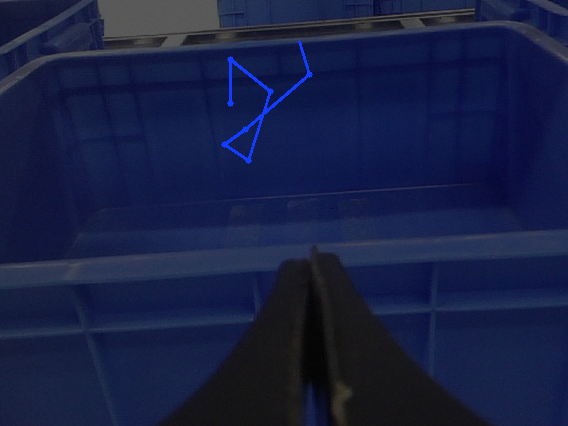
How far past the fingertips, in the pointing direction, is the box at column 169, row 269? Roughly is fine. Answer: Around 83 millimetres to go.
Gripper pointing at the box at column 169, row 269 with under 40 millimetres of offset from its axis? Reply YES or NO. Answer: NO
